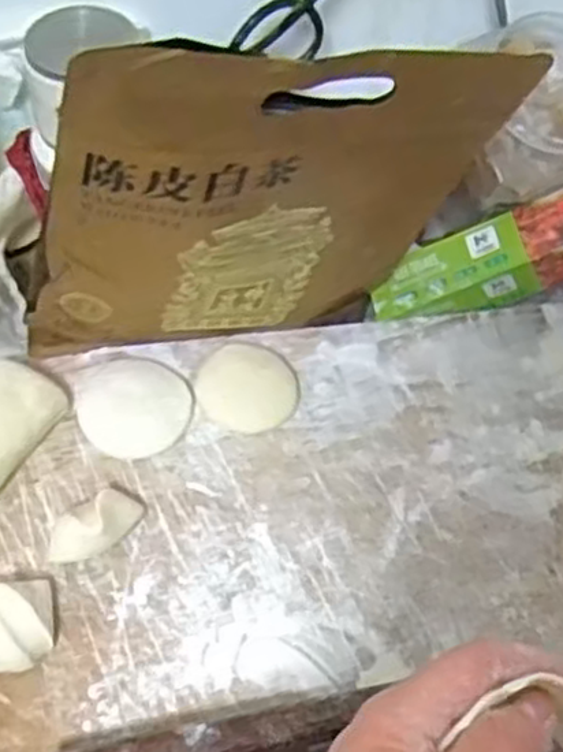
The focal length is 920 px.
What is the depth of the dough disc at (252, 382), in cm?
58.4
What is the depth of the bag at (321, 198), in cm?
50.4
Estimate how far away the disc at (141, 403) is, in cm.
58.3
